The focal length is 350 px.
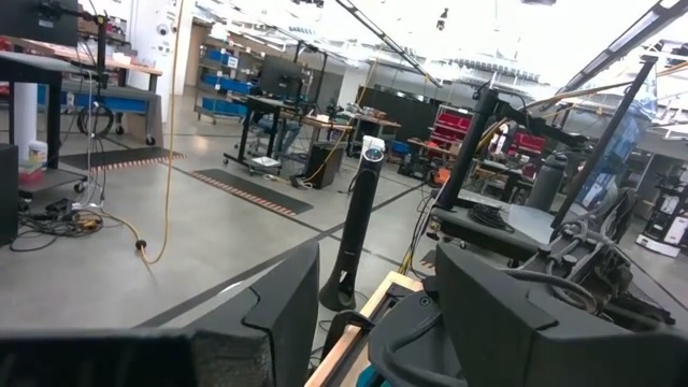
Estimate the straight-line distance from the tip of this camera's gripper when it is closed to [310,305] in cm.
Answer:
3.1

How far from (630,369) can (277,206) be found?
353.3 centimetres

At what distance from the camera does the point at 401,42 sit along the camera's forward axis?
16.956ft

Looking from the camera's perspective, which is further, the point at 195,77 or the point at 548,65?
the point at 195,77

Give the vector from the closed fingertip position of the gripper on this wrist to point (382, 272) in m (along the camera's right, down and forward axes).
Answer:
(0.268, 0.581, 2.652)

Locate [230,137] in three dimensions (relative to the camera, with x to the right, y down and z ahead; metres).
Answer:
(-1.831, -0.939, 5.470)

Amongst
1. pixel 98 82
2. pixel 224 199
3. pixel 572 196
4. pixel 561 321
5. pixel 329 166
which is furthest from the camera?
pixel 329 166

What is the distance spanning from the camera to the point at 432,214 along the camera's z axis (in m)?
1.108

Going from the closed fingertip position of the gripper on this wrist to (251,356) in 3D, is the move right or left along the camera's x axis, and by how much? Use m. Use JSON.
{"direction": "left", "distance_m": 0.024}

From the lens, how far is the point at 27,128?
8.618 feet

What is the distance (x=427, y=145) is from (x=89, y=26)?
464.1 cm

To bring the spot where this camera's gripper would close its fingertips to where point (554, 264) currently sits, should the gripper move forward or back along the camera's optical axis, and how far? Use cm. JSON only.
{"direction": "forward", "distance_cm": 25.2}

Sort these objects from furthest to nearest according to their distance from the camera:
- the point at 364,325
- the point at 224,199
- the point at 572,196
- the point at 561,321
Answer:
the point at 224,199, the point at 572,196, the point at 364,325, the point at 561,321

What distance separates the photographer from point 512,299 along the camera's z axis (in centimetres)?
7.0

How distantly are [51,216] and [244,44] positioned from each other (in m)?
4.034

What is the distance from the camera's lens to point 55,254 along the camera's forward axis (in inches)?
77.46

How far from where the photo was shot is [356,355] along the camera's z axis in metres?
0.567

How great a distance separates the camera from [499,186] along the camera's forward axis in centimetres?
347.9

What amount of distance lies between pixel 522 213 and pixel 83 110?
3.808 m

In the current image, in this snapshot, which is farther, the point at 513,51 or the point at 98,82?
the point at 513,51

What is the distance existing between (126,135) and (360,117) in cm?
324.0

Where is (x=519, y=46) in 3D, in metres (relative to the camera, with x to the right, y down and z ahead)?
(2.400, -2.085, 4.800)

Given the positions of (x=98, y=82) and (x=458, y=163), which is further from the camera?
(x=98, y=82)

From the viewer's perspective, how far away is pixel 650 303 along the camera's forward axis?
2.964 feet

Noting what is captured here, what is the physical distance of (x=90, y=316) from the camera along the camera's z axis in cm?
161.6

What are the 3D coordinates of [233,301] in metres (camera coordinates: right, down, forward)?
(-0.022, 0.020, 0.068)

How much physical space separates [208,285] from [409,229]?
7.624ft
